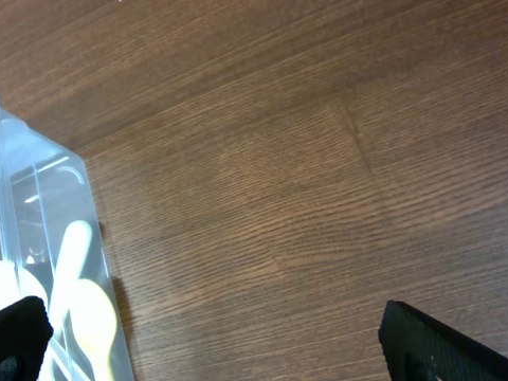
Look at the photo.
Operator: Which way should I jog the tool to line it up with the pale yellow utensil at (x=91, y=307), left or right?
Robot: left
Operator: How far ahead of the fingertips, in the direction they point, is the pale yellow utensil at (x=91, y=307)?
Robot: 4.5 inches
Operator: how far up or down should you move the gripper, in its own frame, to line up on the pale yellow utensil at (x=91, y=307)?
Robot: down: 4.2 inches
